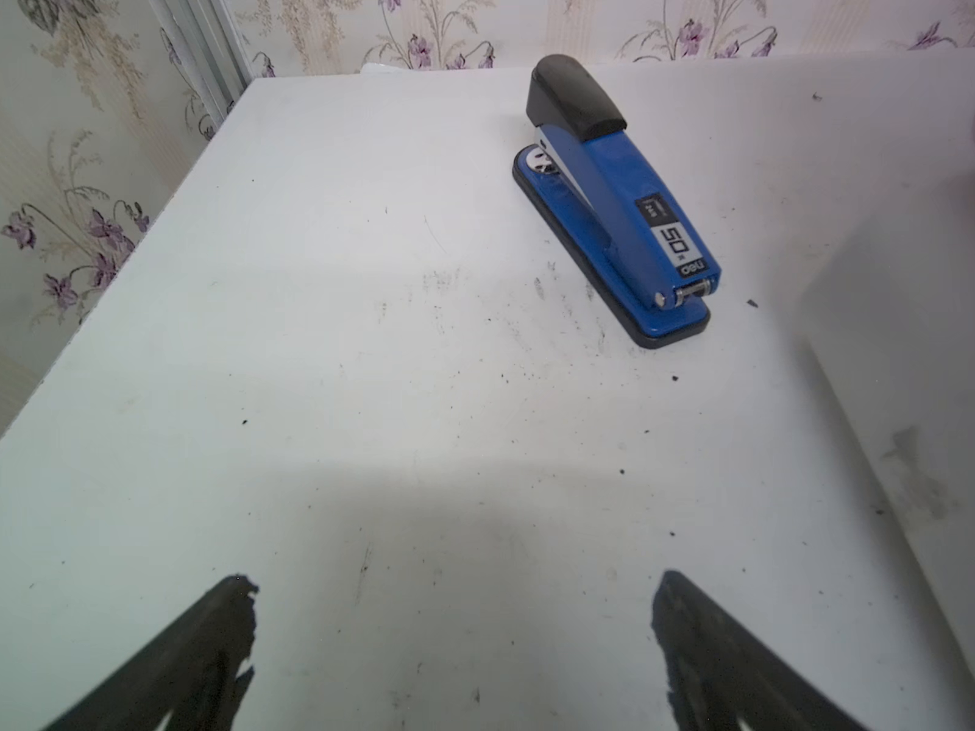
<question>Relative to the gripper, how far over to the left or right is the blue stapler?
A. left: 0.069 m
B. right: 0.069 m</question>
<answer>B</answer>
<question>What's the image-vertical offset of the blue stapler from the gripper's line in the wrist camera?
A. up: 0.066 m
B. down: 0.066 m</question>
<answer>A</answer>
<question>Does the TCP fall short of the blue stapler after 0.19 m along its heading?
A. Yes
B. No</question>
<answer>B</answer>
